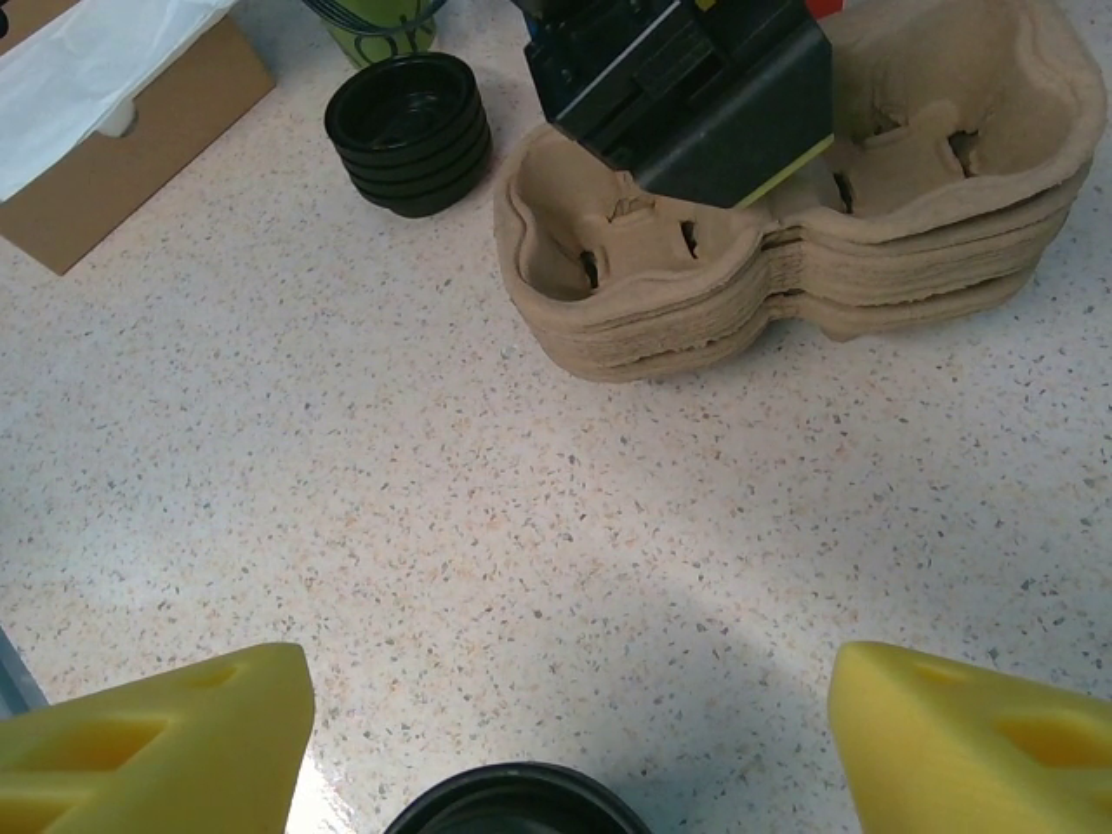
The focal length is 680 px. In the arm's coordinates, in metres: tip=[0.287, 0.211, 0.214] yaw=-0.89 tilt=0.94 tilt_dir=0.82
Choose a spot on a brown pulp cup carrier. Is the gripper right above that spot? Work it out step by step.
Brown pulp cup carrier: pixel (970, 103)
Where the gripper would land: (663, 734)
Error right in the image ≈ 0.143 m
Error up in the image ≈ 0.220 m
Image right, in the arm's axes = (cos(yaw), sin(yaw)) = (cos(-0.89), sin(-0.89)) = (0.629, -0.777)
Image up, in the arm's axes = (-sin(yaw), cos(yaw)) = (0.777, 0.629)
Move = error right * image right + error up * image up = 0.143 * (0.629, -0.777) + 0.220 * (0.777, 0.629) = (0.261, 0.027) m
New position = tip + move = (0.287, 0.211) + (0.261, 0.027) = (0.548, 0.238) m
Length of the move = sqrt(0.261^2 + 0.027^2) = 0.262 m
Lined up (within 0.02 m)? 0.262 >= 0.02, so no
